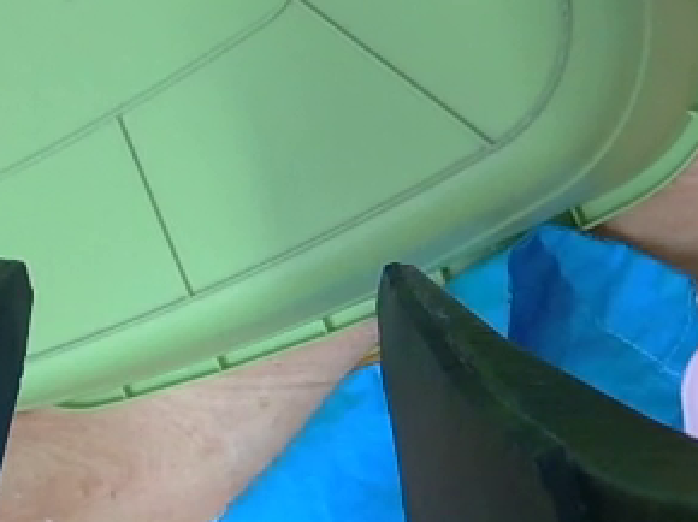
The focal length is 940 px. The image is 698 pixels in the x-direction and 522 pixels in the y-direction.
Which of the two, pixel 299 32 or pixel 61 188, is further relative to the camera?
pixel 61 188

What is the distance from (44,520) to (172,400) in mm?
103

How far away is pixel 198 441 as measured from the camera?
403 millimetres

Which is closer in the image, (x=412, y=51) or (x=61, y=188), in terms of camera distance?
(x=412, y=51)

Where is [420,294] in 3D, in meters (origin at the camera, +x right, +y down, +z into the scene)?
(0.009, 0.004, 0.131)

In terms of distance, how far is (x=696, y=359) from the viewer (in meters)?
0.240

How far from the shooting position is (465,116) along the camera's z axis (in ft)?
0.823

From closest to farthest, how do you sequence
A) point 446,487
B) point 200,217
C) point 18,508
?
point 446,487, point 200,217, point 18,508

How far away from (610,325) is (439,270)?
2.25 inches

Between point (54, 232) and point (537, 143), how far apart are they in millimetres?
163

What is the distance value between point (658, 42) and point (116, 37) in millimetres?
159

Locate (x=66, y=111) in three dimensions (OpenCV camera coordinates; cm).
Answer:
(-9.4, -4.9, 30.0)

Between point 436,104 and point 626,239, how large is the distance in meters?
0.101

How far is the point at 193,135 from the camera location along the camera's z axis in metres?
0.283

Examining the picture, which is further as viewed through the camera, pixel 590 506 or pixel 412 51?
pixel 412 51

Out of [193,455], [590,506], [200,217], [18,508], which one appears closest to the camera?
[590,506]

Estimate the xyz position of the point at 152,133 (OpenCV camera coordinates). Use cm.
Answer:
(-6.2, -4.0, 28.9)

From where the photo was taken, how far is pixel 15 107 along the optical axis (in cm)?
30.8

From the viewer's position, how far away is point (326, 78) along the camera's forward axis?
10.36 inches

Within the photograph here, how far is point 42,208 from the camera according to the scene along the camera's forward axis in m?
0.311

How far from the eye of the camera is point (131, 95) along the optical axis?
0.289 m

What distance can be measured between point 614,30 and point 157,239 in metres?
0.149

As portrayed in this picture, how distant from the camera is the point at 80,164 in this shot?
302 mm
